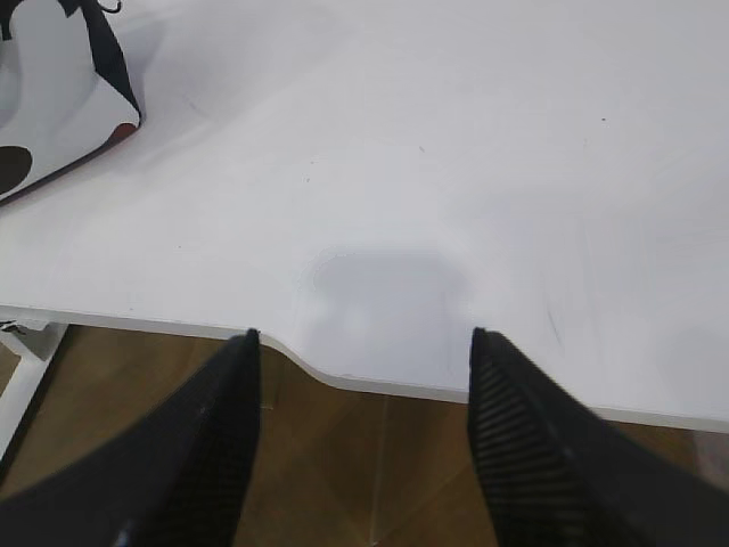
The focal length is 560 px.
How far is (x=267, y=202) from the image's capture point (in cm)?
40.5

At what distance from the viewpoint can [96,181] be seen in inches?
16.56

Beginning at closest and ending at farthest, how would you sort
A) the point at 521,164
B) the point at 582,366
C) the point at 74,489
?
1. the point at 74,489
2. the point at 582,366
3. the point at 521,164

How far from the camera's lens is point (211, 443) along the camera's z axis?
0.284 ft

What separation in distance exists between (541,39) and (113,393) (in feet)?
3.679

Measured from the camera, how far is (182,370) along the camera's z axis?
124.7 cm

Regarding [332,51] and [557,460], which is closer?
[557,460]

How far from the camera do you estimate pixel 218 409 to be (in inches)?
3.52

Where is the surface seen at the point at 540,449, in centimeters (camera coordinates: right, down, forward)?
(2.5, 2.8, 8.0)

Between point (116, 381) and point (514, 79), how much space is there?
3.619 ft

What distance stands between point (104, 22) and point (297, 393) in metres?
0.919

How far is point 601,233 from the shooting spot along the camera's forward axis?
1.261 feet

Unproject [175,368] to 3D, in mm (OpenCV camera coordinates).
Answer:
(-426, 258, 1252)

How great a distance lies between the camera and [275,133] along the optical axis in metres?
0.446

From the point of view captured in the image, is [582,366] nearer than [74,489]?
No

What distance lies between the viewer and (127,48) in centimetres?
51.1

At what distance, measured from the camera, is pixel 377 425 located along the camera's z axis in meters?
1.163

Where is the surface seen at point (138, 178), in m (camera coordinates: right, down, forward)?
(-0.172, -0.056, 0.422)

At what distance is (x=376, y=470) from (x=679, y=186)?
2.876 ft

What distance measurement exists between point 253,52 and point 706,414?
0.440m

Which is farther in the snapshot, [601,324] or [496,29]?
[496,29]

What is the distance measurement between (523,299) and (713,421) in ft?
0.392

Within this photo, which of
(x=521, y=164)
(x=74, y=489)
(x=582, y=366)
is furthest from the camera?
(x=521, y=164)
